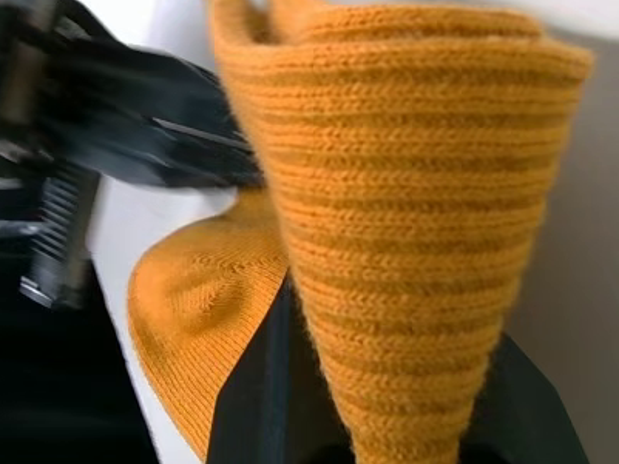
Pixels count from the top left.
The distance from the camera to the yellow fabric at (394, 139) is 5.3 cm.
The surface at (233, 426) lies at roughly 6.4 cm from the camera.
Looking at the surface at (235, 437) and the surface at (216, 233), the one further back is the surface at (216, 233).
The scene depth at the surface at (454, 195) is 5.4 cm.
distance from the yellow fabric at (394, 139) to the surface at (425, 372) is roughly 2.2 cm
